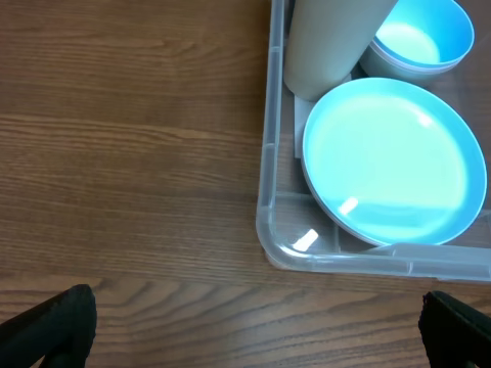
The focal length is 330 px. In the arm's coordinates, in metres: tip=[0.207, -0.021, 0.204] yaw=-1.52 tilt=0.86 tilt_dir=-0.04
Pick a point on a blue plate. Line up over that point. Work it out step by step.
Blue plate: pixel (395, 169)
Spot straight below the gripper: (232, 317)
Error right in the picture ~ 0.162 m
Error up in the picture ~ 0.145 m
Picture right, in the arm's axes = (cos(yaw), sin(yaw)) = (cos(-1.52), sin(-1.52)) = (0.051, -0.999)
Picture up, in the arm's axes = (-sin(yaw), cos(yaw)) = (0.999, 0.051)
Move = error right * picture right + error up * picture up = 0.162 * (0.051, -0.999) + 0.145 * (0.999, 0.051) = (0.153, -0.154) m
New position = tip + move = (0.207, -0.021) + (0.153, -0.154) = (0.360, -0.175) m
Distance to move = sqrt(0.153**2 + (-0.154)**2) = 0.217 m
Lined up already (within 0.02 m)? 0.217 >= 0.02, so no
